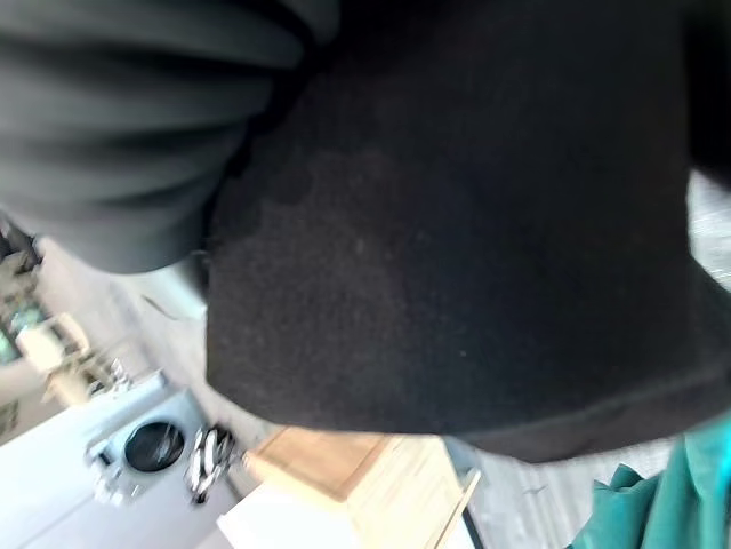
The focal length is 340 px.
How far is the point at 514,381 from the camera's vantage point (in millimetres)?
62

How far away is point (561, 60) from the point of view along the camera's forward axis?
0.210 ft

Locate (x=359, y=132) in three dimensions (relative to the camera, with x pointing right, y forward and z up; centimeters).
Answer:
(0.1, 7.4, 3.4)

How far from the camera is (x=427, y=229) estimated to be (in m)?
0.072

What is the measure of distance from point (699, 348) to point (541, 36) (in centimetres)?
6.2

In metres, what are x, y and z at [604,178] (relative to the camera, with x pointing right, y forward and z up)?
(0.051, 0.070, 0.022)

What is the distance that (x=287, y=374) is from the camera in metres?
0.066

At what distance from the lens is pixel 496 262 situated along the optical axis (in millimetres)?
68

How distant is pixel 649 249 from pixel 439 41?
0.183ft

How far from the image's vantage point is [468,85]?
0.069 meters

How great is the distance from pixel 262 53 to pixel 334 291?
0.127 feet

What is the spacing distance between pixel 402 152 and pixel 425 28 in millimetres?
22

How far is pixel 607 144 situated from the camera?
0.070 m

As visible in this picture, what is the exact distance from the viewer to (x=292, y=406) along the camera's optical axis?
6.8 cm

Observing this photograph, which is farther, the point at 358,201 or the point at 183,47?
the point at 358,201

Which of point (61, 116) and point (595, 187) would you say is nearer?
point (61, 116)

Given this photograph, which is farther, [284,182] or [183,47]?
[284,182]

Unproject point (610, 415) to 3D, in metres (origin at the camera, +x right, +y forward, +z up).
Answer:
(0.062, 0.084, -0.031)

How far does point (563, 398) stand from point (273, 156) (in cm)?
7.2

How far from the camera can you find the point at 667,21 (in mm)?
57

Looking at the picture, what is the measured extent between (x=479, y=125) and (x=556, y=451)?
0.285 ft
